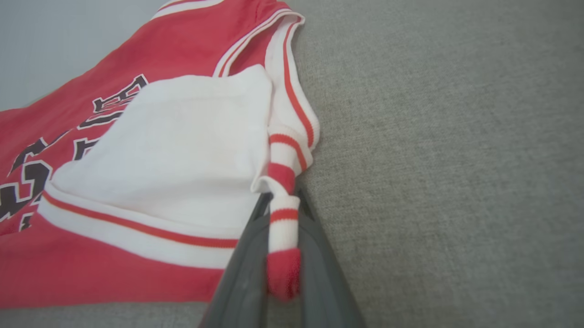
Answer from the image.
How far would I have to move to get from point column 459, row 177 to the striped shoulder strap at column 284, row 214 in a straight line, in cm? around 6.7 cm
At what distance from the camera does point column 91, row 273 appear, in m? around 0.095 m
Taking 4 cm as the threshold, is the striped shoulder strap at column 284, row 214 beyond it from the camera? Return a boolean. true
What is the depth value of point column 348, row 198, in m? around 0.090 m
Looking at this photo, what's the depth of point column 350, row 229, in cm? around 8.4 cm
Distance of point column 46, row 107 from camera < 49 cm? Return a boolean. true
